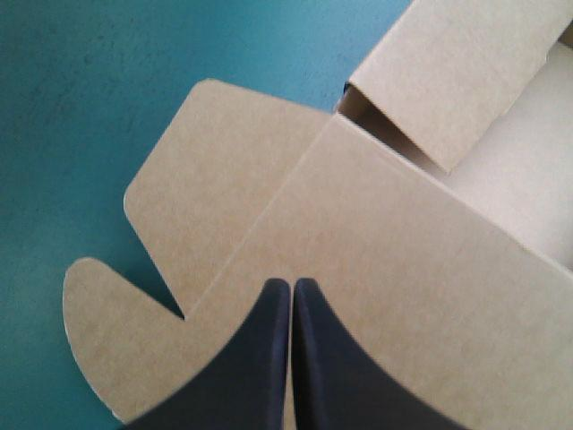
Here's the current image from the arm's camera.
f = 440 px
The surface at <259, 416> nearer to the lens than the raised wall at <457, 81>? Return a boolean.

true

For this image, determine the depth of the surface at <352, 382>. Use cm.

7.3 cm

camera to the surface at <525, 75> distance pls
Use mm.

284 mm

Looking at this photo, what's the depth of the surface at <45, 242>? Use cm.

37.9 cm

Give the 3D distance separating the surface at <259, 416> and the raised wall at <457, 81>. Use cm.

26.3 cm

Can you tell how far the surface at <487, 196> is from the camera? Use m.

0.356 m

